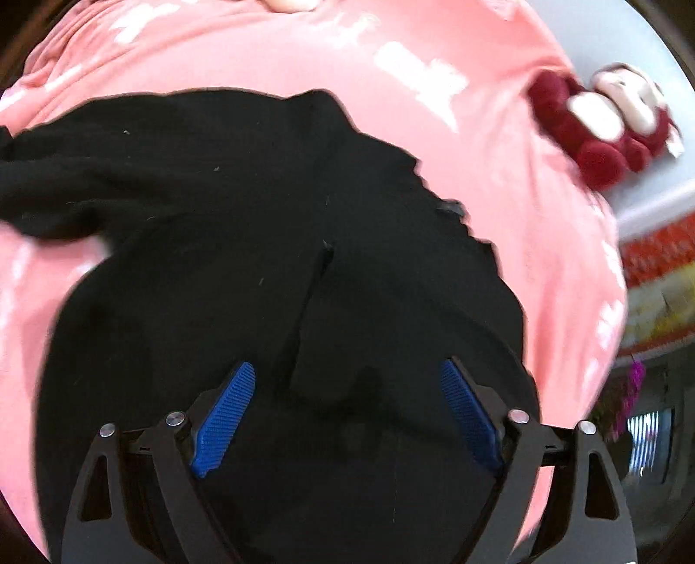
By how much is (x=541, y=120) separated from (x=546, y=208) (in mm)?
373

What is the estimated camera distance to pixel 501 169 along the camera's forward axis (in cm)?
47.6

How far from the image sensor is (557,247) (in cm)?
42.0

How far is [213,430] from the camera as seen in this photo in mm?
70

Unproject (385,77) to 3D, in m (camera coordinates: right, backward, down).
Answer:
(0.059, -0.347, -0.358)

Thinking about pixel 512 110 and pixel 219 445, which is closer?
pixel 219 445

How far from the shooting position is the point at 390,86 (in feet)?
1.105

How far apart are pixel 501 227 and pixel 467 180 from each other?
113 millimetres

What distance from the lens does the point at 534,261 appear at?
43.7 cm

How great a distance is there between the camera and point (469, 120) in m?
0.478

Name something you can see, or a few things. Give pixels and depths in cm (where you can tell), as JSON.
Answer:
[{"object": "small black garment", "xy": [217, 260]}, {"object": "pink plush blanket", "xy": [435, 87], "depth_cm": 44.8}]

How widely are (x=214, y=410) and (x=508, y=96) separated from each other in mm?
850

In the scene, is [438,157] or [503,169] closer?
[438,157]

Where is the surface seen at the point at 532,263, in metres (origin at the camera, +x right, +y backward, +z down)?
(0.353, -0.436, -0.052)

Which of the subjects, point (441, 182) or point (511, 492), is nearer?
point (511, 492)

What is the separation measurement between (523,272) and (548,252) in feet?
0.283

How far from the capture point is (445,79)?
0.463 meters

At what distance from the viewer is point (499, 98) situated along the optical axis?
1.632ft
